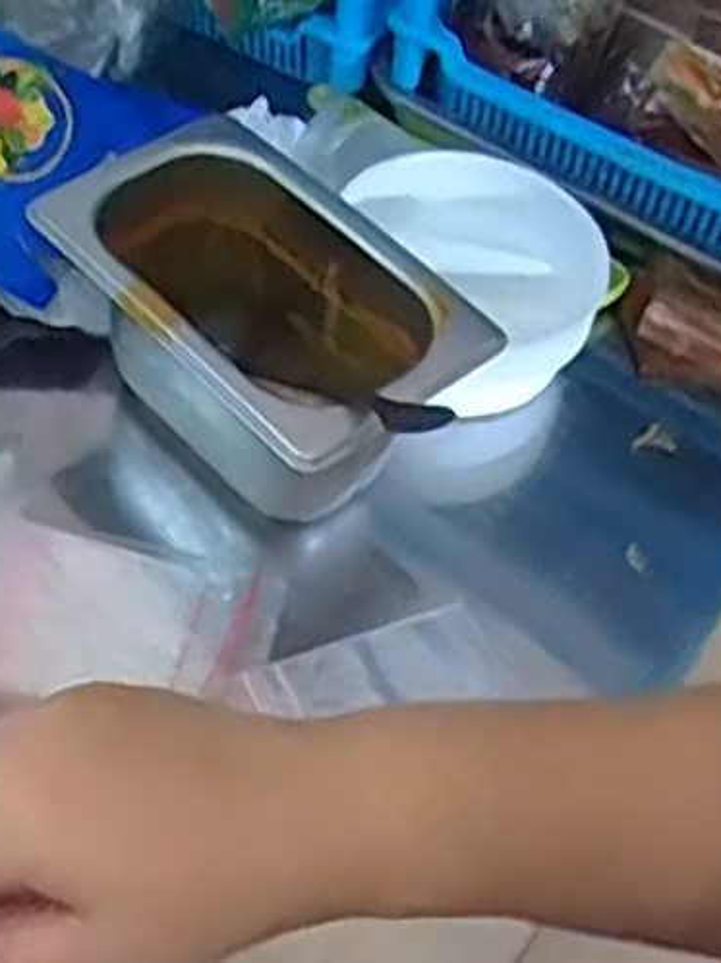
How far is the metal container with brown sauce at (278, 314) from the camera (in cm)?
55.5
